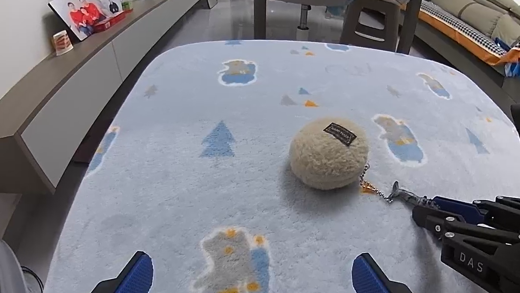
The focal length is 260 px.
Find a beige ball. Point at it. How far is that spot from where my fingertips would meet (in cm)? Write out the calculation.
Where the fingertips would meet: at (252, 251), depth ≈ 13.1 cm
Beige ball: at (325, 163), depth ≈ 19.4 cm
Forward = object depth − fingertip depth = 19.4 − 13.1 = 6.3 cm
Right of the fingertips ≈ 5.5 cm
Down from the fingertips ≈ -4.9 cm
Total distance = √(forward² + right² + down²) = √(6.3² + 5.5² + (-4.9)²) = 9.7 cm
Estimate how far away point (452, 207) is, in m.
0.179
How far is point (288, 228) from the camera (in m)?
0.196
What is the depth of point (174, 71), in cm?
36.7
